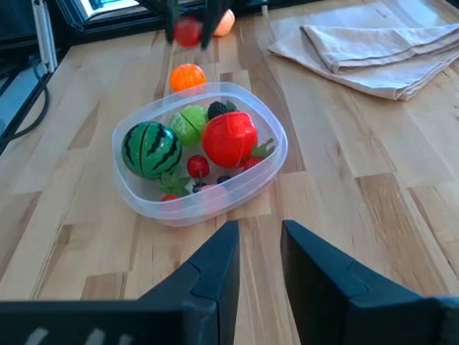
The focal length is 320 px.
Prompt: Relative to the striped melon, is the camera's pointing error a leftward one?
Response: no

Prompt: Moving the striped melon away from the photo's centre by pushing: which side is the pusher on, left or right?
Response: right

